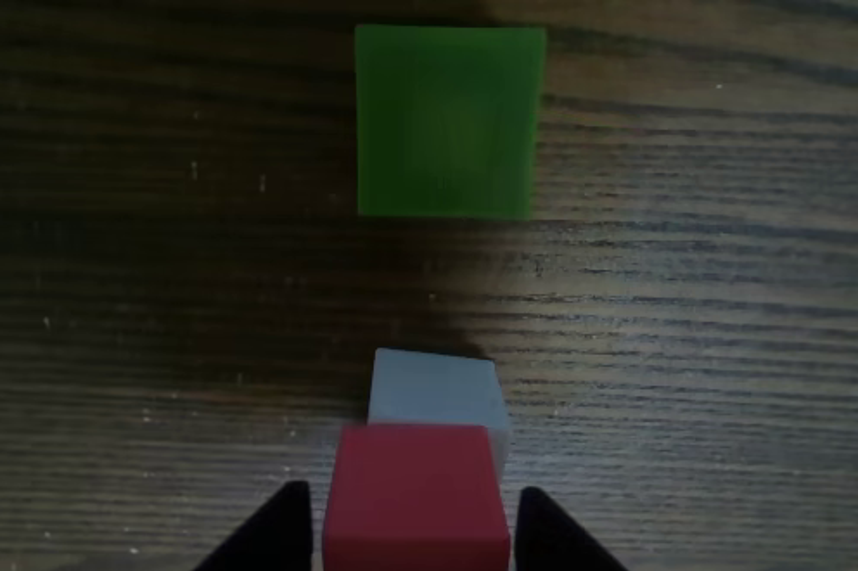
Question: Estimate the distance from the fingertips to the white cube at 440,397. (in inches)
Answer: 0.9 inches

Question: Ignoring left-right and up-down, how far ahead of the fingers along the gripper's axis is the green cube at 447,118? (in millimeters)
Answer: 11 millimeters

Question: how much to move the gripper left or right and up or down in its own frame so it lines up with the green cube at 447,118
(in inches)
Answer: right 0.2 inches, up 2.5 inches

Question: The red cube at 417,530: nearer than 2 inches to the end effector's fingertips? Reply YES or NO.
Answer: YES

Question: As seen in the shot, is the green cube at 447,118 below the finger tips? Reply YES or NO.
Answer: NO

